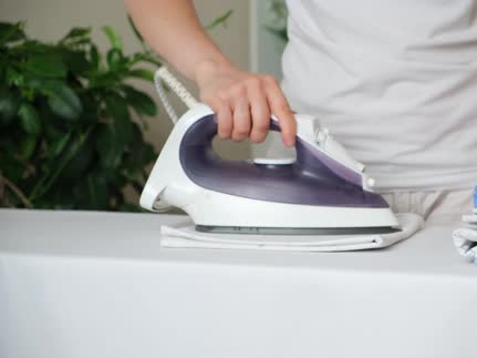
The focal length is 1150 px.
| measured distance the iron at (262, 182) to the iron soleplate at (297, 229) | 0.2 feet |
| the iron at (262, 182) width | 0.4 feet |
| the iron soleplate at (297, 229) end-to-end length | 0.7 feet |
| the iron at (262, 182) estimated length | 0.9 feet |
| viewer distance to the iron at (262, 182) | 4.1 feet |
